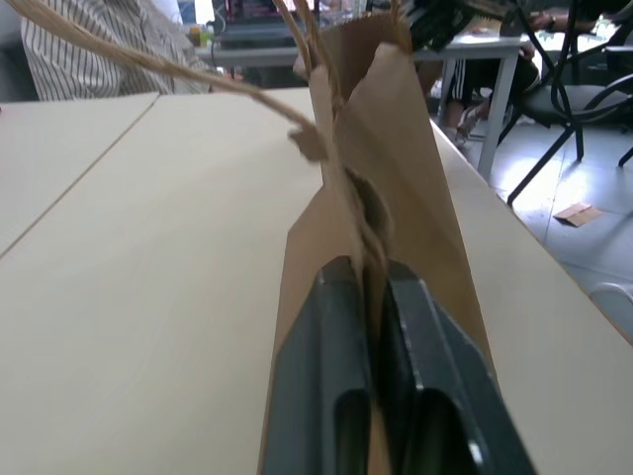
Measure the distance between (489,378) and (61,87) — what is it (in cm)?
104.3

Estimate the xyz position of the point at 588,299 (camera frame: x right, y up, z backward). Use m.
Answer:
(0.173, -0.037, -0.246)

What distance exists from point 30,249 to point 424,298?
364mm

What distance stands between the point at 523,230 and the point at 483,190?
0.218 feet

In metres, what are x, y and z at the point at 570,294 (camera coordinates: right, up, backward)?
(0.163, -0.035, -0.250)

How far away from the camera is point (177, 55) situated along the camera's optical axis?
89.7 cm

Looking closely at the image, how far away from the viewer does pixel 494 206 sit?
13.38 inches

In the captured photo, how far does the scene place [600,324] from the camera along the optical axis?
229mm

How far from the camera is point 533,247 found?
0.291 metres

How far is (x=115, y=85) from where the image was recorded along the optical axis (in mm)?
879

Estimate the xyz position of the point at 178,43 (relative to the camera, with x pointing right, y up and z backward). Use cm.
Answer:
(-33.1, 47.2, -91.9)

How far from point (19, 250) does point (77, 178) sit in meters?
0.144

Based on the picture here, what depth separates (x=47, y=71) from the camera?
2.737 feet

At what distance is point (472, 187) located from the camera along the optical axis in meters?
0.368

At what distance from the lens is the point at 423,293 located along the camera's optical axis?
7.0 cm

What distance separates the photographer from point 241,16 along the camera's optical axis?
104.2 cm
